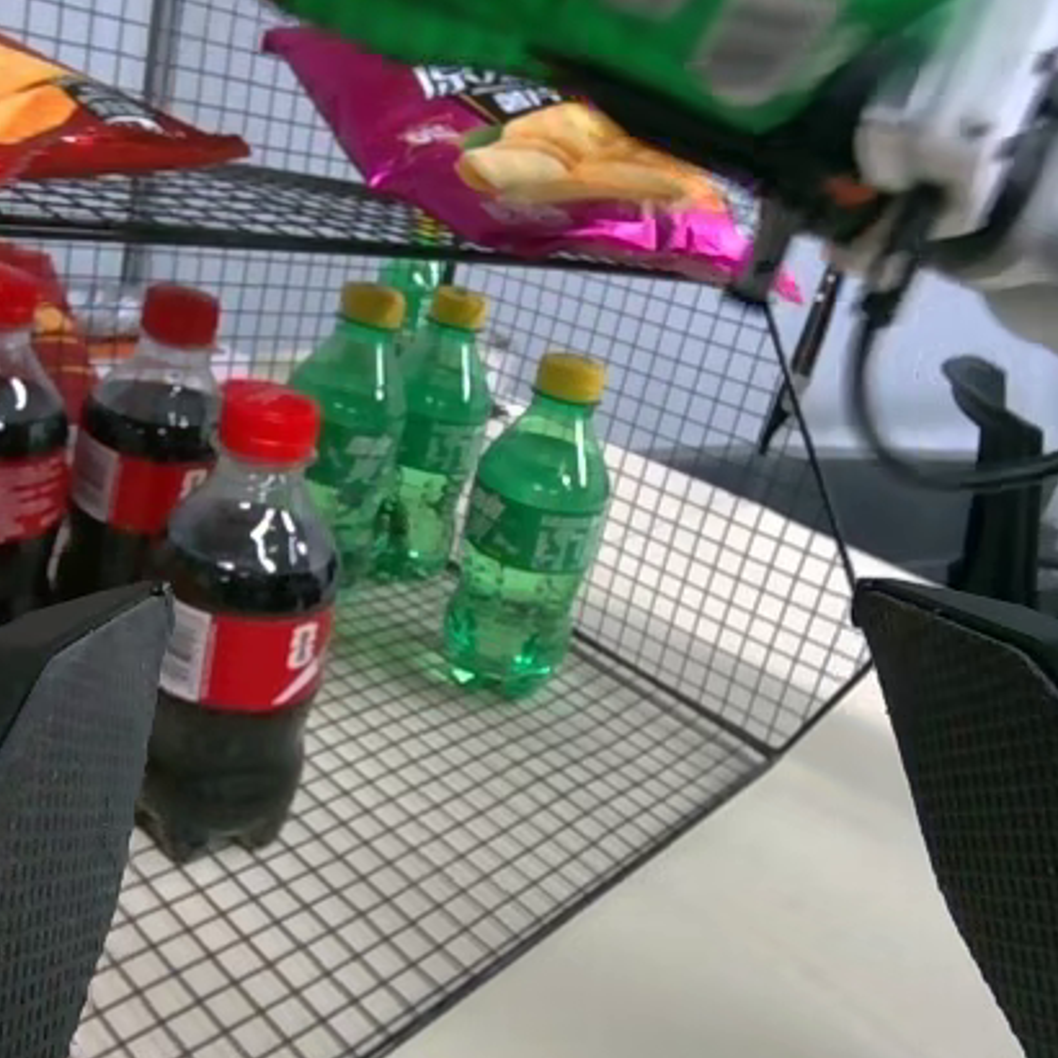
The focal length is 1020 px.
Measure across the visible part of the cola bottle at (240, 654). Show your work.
Physical size ≈ 15.1 cm
Opposite edges: (225, 841), (262, 383)
Size in the image = √((262 − 225)² + (841 − 383)²) = 459 px
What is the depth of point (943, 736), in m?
0.09
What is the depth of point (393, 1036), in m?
0.29
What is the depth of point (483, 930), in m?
0.34
